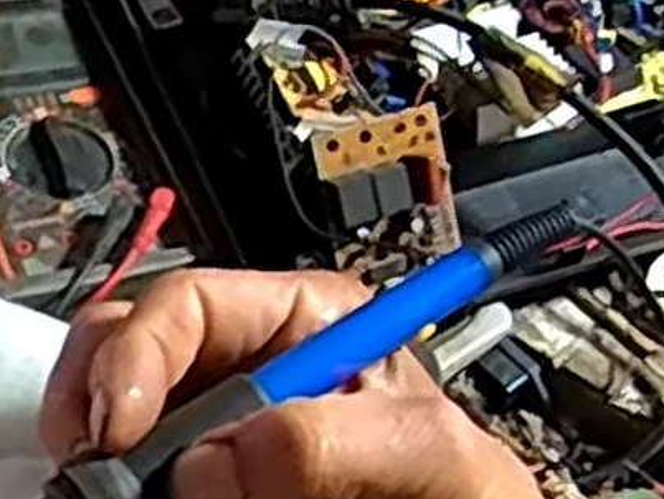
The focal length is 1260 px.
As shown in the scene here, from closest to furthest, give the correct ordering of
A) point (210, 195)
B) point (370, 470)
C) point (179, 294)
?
1. point (370, 470)
2. point (179, 294)
3. point (210, 195)

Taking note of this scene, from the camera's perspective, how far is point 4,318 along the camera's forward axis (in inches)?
13.84

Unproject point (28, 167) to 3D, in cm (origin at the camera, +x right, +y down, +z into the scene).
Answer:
(-12.8, -3.5, 53.5)

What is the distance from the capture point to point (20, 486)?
32.4cm

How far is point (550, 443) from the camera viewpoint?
0.516 metres

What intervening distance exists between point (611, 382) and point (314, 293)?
9.69 inches

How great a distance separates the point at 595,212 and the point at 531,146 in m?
0.042

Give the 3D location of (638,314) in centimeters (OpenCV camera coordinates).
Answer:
(13.3, 2.8, 54.2)

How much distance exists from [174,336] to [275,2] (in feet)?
0.948

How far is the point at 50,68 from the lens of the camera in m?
0.568

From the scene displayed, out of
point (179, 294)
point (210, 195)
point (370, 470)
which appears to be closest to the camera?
point (370, 470)

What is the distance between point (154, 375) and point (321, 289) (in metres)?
0.052

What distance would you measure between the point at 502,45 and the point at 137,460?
31.0 cm

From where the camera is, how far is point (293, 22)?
54.0 cm

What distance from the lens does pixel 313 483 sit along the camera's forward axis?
25.5 centimetres

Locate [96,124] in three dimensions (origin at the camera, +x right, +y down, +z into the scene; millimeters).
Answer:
(-104, -55, 558)

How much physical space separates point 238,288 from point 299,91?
23.9cm

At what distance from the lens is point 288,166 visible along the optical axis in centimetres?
51.1

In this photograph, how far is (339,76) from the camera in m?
0.537

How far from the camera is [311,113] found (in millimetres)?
519

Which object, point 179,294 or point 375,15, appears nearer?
point 179,294

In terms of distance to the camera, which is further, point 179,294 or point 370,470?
point 179,294
